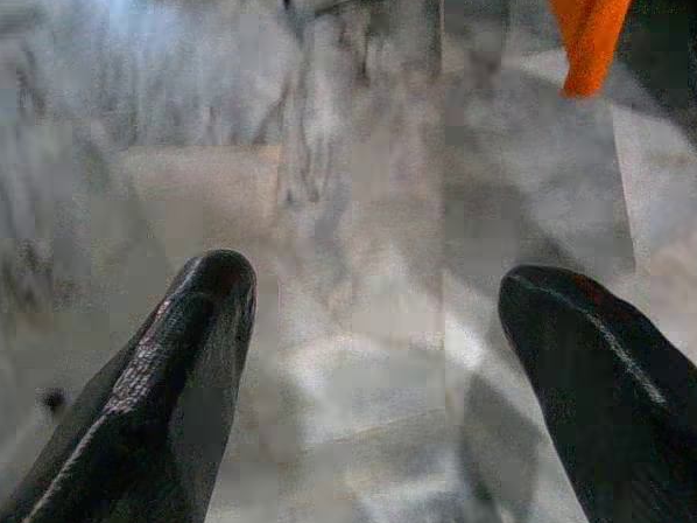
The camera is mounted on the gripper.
Tell me whether point (x=420, y=362) is closer to the camera than point (x=51, y=32). (yes/no) -> yes
please estimate depth for point (x=276, y=62)
I need it in centimeters. Round it. -> 97 cm
From where the camera is, is point (x=527, y=256) the more distant one compared to point (x=141, y=83)? (yes/no) -> no
Is the gap between the camera and point (x=508, y=216) smaller than 200 cm? (yes/no) -> yes
